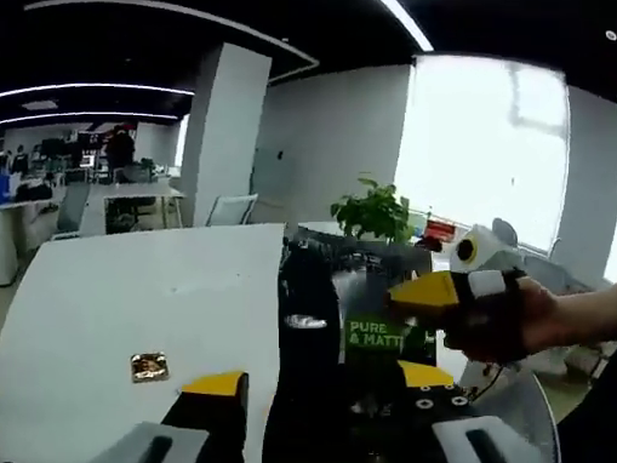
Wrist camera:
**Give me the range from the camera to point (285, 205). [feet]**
11.9 feet

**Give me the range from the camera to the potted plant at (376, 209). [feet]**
3.5 feet

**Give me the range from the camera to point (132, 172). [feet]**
9.7 feet

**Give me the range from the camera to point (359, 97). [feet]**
9.2 feet

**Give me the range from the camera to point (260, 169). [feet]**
13.0 feet

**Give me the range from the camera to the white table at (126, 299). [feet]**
1.6 feet

